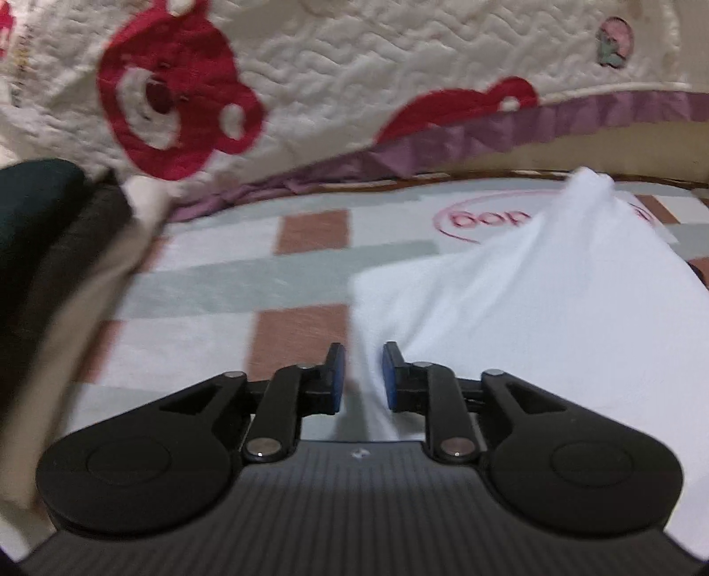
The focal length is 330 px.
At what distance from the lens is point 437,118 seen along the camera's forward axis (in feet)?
1.043

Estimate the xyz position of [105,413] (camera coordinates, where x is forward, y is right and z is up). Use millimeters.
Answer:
(183, -195, -107)

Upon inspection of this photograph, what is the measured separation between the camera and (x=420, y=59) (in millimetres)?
276

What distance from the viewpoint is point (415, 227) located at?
1.043 feet

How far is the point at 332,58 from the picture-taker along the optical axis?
0.904 feet

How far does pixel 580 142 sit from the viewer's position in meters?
0.323

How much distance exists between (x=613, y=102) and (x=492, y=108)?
0.585 ft

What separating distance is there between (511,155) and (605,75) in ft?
0.580

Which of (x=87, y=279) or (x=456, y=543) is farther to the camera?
(x=87, y=279)

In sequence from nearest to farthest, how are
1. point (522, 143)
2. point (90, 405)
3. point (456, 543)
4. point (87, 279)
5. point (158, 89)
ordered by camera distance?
point (456, 543)
point (90, 405)
point (87, 279)
point (158, 89)
point (522, 143)

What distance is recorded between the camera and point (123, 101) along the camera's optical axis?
27.7 centimetres

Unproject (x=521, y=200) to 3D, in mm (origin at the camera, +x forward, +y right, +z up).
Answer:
(340, 187, 85)

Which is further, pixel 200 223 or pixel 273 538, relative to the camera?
pixel 200 223

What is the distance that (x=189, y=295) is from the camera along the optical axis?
0.898 ft

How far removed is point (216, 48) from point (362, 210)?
0.237 metres

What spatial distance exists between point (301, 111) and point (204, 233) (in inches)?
6.80

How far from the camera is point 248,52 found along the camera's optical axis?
0.265 m

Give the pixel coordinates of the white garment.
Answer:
[531,288]
